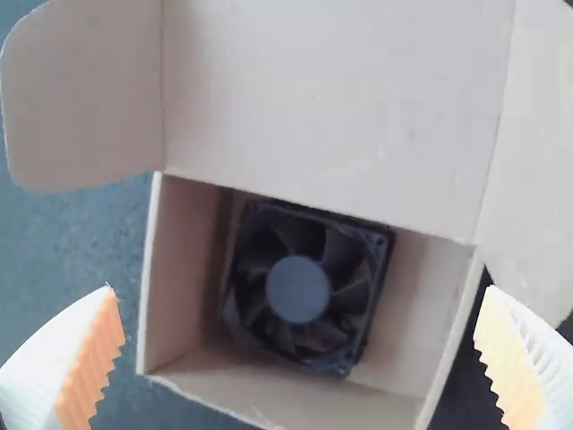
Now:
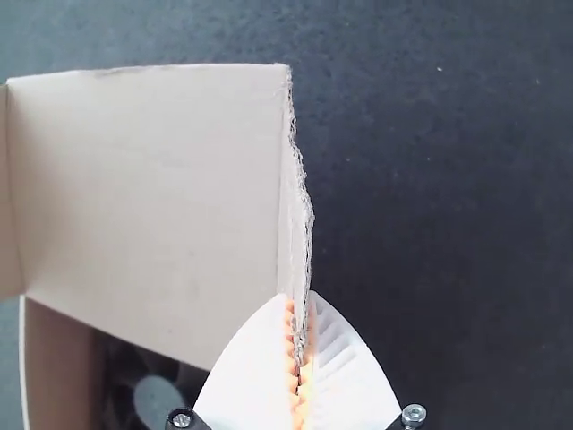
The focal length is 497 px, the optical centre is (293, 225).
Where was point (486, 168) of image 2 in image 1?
out of view
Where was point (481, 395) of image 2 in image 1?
out of view
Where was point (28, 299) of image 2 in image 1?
[164, 175]
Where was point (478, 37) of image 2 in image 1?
out of view
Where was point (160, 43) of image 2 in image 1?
out of view
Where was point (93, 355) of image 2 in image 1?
[214, 241]
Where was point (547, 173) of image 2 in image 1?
out of view
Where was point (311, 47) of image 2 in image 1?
out of view
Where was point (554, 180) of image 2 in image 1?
out of view
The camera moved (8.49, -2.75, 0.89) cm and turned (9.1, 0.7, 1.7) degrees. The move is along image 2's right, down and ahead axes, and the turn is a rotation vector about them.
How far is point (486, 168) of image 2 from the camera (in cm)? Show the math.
Match in image 1: out of view, so can't triangulate
Estimated depth ≈ 25.5 cm
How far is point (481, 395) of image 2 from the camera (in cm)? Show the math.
Match in image 1: out of view, so can't triangulate
Estimated depth ≈ 24.7 cm
